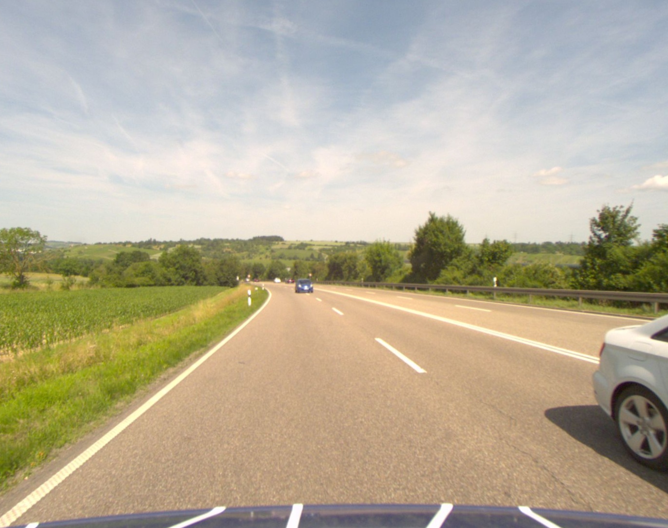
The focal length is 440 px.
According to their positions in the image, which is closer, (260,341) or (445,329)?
(260,341)

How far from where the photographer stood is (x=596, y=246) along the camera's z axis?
2425cm

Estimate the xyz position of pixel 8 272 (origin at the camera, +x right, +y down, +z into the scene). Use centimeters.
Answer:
(-5707, 145, 7275)

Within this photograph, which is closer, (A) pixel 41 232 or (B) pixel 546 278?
(B) pixel 546 278

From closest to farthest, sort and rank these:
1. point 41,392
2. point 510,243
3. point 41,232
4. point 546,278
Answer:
1. point 41,392
2. point 546,278
3. point 510,243
4. point 41,232

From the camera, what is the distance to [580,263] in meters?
24.3

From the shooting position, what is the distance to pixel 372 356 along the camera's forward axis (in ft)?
30.8

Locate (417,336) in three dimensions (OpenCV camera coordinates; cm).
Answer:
(221, 201, 1221)

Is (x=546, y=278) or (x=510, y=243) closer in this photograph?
(x=546, y=278)

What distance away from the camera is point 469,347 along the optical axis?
10.5 m

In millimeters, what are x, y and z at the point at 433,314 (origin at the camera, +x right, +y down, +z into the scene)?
(4113, 2180, 18963)

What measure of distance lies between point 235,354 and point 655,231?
61.8 ft

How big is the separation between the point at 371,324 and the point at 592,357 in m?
11.5

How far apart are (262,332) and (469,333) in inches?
244

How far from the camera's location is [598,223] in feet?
77.7

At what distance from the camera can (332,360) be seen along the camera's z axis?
8839 millimetres

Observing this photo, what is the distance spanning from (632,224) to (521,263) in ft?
31.8

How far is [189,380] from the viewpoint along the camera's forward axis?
7187 mm

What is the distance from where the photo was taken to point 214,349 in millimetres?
10537

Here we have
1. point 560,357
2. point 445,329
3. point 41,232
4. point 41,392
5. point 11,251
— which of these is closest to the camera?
point 560,357

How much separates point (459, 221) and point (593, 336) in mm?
43376

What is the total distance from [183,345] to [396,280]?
5037 cm

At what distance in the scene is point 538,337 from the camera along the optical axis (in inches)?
207
